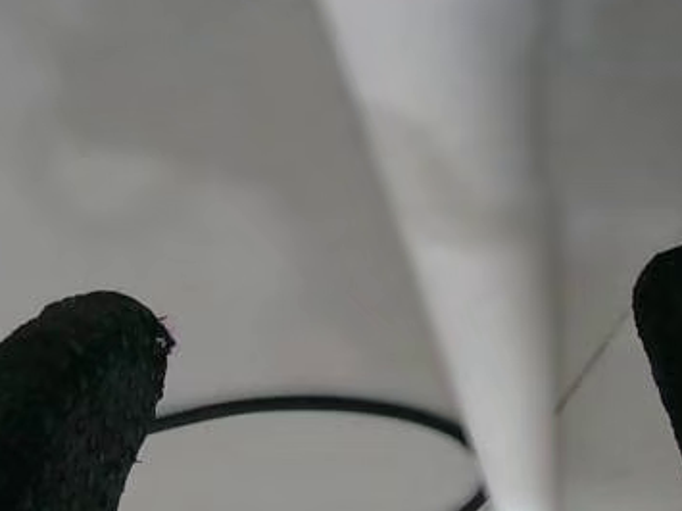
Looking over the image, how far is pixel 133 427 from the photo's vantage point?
0.295 ft

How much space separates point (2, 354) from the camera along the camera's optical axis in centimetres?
7.8

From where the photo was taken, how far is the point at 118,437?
0.280 feet

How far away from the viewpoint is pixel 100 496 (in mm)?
80

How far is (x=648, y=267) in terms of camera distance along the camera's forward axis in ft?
0.316

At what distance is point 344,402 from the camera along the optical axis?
243 mm

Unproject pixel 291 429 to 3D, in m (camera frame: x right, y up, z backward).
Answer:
(-0.017, -0.057, -0.257)

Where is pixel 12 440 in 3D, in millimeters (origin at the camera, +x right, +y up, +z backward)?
(-28, -16, -67)

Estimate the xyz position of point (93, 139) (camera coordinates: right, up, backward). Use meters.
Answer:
(-0.050, 0.023, -0.158)

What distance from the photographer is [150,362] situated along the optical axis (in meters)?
0.094

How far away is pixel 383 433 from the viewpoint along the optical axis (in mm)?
258

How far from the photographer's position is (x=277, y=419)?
0.831 feet
